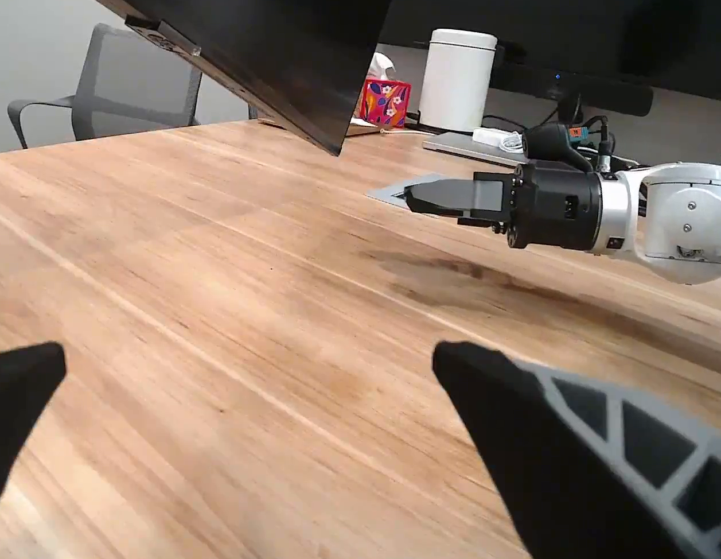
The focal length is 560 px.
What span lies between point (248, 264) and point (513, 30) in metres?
1.245

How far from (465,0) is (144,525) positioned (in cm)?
159.0

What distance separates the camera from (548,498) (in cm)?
8.6

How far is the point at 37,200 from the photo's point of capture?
2.027 ft

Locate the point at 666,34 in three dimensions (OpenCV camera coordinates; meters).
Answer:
(0.748, -0.566, 1.303)

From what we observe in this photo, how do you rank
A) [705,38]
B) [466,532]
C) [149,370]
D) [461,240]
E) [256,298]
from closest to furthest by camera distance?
[466,532], [149,370], [256,298], [461,240], [705,38]

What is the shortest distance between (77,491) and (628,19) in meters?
1.523

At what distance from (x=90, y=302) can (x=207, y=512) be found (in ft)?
0.760

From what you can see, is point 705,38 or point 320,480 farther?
point 705,38

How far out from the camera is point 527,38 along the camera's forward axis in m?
1.469

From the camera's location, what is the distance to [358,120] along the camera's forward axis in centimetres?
137.3

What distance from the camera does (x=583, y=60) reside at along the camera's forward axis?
4.656 ft

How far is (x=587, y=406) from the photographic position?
0.297 feet

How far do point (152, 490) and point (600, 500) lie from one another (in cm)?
26.8

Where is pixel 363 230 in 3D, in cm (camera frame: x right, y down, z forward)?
(1.0, -5.8, 70.5)

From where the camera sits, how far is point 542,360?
0.488m

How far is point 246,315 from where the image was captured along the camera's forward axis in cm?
46.9

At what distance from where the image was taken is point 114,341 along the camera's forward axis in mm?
396

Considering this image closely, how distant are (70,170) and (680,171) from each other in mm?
735

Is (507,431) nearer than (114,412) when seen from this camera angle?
Yes

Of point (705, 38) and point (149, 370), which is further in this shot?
point (705, 38)

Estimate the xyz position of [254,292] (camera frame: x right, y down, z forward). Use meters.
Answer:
(-0.093, 0.015, 0.509)

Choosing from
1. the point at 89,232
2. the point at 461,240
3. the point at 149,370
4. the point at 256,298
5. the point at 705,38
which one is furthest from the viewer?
the point at 705,38
